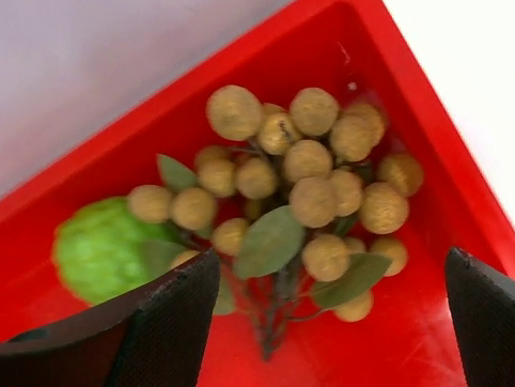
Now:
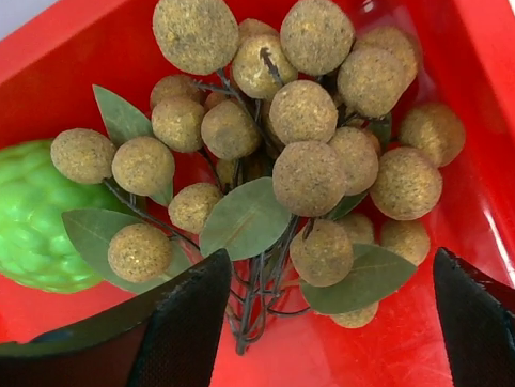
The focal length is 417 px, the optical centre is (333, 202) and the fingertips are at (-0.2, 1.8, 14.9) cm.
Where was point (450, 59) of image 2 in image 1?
[406, 122]
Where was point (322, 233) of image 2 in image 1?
[325, 240]
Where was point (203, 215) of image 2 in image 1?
[238, 240]
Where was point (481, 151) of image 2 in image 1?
[436, 187]
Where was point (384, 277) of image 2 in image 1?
[371, 273]
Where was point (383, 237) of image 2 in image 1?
[371, 251]
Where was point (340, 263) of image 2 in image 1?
[339, 260]
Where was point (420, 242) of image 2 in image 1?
[399, 251]
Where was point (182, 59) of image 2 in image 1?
[227, 131]
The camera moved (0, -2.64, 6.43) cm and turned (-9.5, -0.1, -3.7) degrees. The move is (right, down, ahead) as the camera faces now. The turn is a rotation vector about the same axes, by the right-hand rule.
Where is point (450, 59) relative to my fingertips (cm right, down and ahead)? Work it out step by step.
In image 1: (406, 122)
Lens distortion: small
Without the rotation = (406, 122) rotated by (9.5, 0.1, 3.7) degrees = (418, 53)
Parallax in x = 418 - 450 = -32 px
Pixels from centre = 418 - 333 = 85 px
Depth = (focal length × move right - pixels from centre × move ahead) / parallax = (417 × 0 - 85 × 6.43) / (-32) = (0 - 546.55) / (-32) = -546.55 / (-32) = 17.1 cm
Right of the camera = (x - centre x) × depth / focal length = (450 - 333) × 17.1 / 417 = 4.8 cm
Down from the camera = (y - centre y) × depth / focal length = (59 - 202) × 17.1 / 417 = -5.9 cm
Offset = (right, down, depth) - fingertips = (4.8, -5.9, 17.1) - (-0.2, 1.8, 14.9) = (5.0, -7.7, 2.2) cm
Between the fingers? no
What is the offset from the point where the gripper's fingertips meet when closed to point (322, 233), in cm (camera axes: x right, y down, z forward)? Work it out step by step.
In image 1: (325, 240)
Lens distortion: small
Without the rotation = (325, 240) rotated by (9.5, 0.1, 3.7) degrees = (326, 170)
Parallax in y = 170 - 233 = -63 px
Pixels from centre = 170 - 202 = -32 px
Depth = (focal length × move down - pixels from centre × move ahead) / parallax = (417 × (-2.64) - (-32) × 6.43) / (-63) = (-1100.88 - (-205.76)) / (-63) = -895.12 / (-63) = 14.2 cm
Right of the camera = (x - centre x) × depth / focal length = (322 - 333) × 14.2 / 417 = -0.4 cm
Down from the camera = (y - centre y) × depth / focal length = (233 - 202) × 14.2 / 417 = 1.1 cm
Offset = (right, down, depth) - fingertips = (-0.4, 1.1, 14.2) - (-0.2, 1.8, 14.9) = (-0.2, -0.7, -0.7) cm
Between the fingers? maybe
